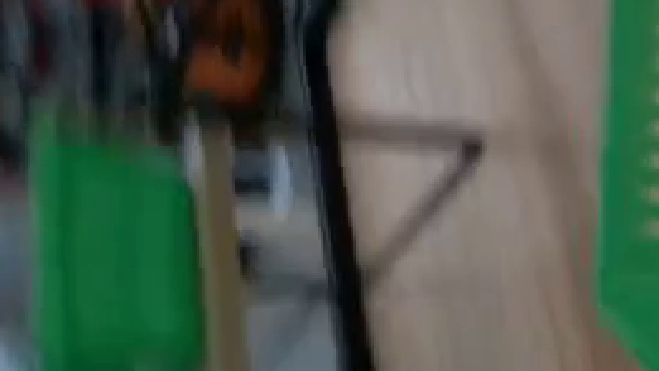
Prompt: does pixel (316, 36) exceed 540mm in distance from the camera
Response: yep

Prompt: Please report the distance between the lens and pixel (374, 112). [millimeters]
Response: about 598mm

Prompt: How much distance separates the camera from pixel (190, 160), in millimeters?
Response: about 407mm

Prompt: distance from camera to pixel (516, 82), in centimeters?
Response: about 41.3cm

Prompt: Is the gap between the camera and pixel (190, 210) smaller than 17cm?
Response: nope

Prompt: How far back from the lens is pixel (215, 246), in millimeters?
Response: about 377mm

